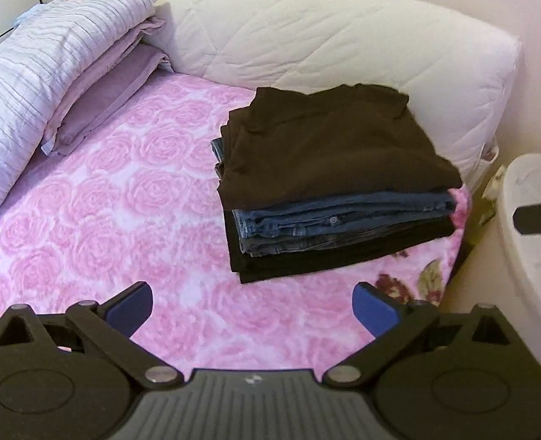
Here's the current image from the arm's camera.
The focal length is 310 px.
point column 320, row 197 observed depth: 340mm.
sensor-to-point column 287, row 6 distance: 501mm.
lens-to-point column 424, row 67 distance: 448mm.
